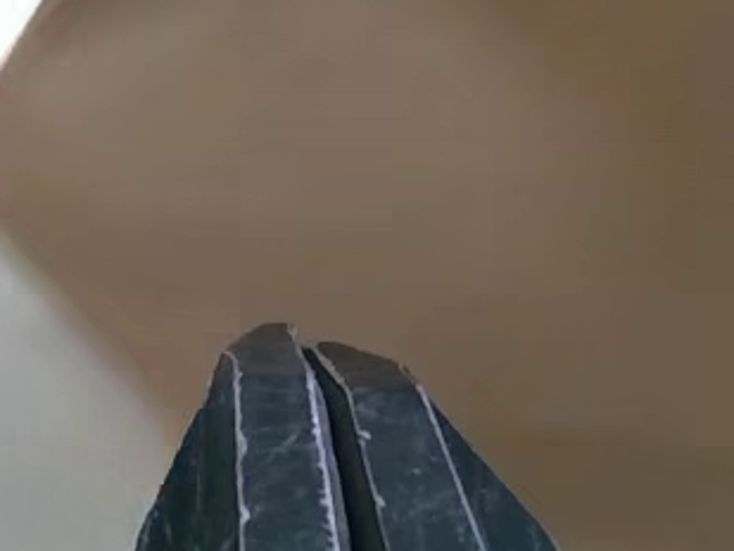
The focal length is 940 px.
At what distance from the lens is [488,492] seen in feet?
0.232

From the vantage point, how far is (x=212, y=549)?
0.205 feet

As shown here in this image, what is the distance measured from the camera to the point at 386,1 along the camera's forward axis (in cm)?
13.8

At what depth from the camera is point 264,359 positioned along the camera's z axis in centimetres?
8.1

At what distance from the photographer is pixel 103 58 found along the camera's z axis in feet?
0.497

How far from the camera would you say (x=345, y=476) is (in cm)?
7.1

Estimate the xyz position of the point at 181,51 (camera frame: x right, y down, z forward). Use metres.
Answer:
(-0.030, -0.036, 0.148)

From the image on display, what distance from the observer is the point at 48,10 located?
15.4 centimetres

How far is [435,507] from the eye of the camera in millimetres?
68

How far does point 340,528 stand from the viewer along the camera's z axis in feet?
0.214

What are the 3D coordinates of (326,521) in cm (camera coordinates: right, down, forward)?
(-0.3, 1.7, 6.5)
